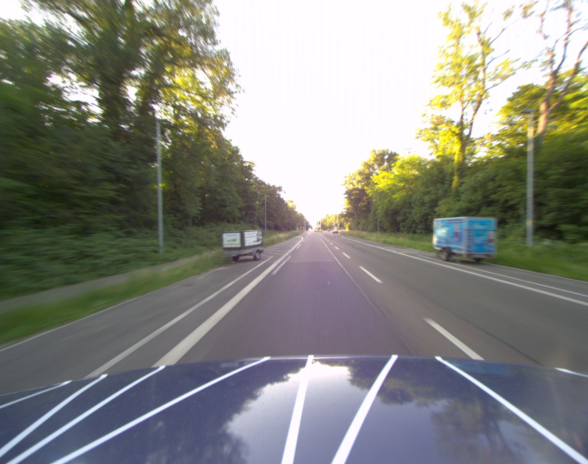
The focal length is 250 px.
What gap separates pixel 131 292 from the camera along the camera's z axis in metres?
7.03

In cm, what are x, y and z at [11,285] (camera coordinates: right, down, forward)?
(-779, 147, 747)

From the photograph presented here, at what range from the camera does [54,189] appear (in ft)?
43.6

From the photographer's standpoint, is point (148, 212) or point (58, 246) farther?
point (148, 212)

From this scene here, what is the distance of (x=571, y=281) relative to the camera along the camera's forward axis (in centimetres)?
736

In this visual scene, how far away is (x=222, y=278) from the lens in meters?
9.24

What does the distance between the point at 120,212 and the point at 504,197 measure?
26.9 m

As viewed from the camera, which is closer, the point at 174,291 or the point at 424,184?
the point at 174,291

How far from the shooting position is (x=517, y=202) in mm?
16116

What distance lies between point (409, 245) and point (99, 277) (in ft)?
68.7

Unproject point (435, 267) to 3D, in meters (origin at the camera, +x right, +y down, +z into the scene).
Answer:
(6.14, 1.53, 10.22)

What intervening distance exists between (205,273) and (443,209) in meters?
22.2

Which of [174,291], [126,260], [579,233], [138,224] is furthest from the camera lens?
[138,224]

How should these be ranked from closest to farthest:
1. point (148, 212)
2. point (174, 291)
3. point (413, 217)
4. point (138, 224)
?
point (174, 291), point (138, 224), point (148, 212), point (413, 217)

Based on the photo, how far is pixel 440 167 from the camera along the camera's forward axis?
30.3 meters

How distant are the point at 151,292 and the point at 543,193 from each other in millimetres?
21777

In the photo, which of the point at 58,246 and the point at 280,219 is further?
the point at 280,219

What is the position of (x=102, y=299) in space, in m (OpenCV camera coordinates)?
(-4.66, 1.65, 6.44)

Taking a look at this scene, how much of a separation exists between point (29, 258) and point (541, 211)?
27.3 meters

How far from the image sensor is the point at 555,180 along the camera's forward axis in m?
14.3

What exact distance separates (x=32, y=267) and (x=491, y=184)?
26963 millimetres

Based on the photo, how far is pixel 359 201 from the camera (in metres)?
60.3

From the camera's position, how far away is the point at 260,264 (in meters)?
12.5
